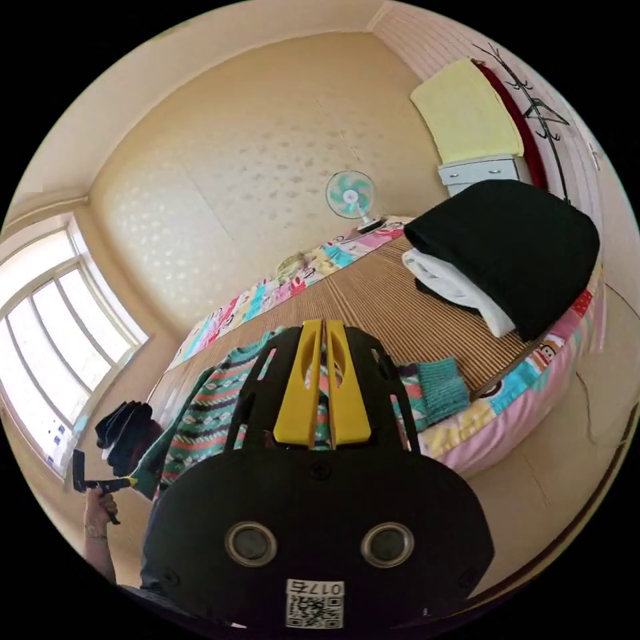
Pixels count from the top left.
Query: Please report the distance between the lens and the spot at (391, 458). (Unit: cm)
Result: 4.6
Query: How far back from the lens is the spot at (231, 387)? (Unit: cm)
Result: 56.8
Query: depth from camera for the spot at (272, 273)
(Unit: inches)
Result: 67.6
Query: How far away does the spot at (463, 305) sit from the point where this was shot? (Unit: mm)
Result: 351
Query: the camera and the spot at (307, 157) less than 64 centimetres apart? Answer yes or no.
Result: No
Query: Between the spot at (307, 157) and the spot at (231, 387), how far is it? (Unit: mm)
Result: 1778
